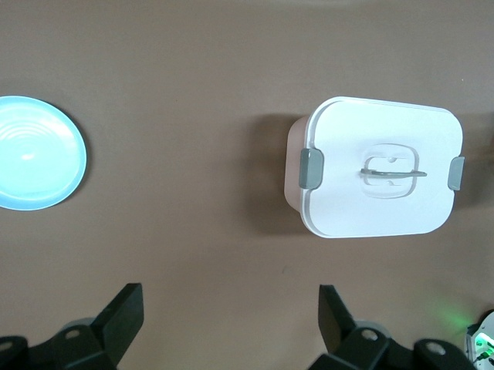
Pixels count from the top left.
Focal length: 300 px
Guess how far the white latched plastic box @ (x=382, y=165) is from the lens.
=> Roughly 519 mm
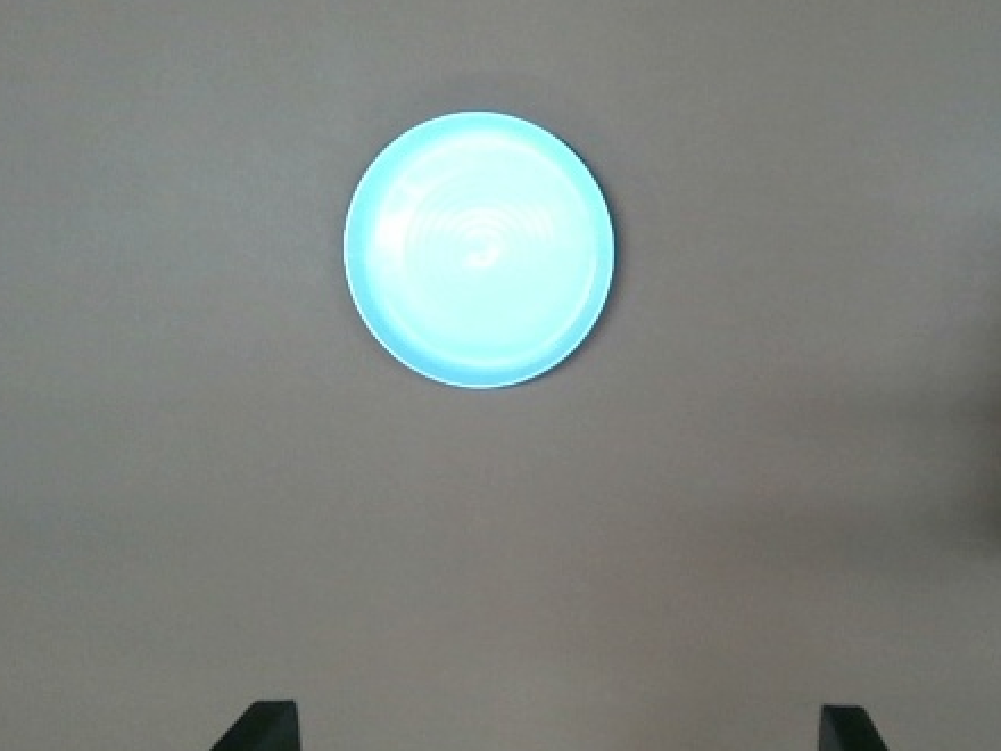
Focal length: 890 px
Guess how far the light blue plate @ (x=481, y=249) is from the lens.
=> Roughly 611 mm
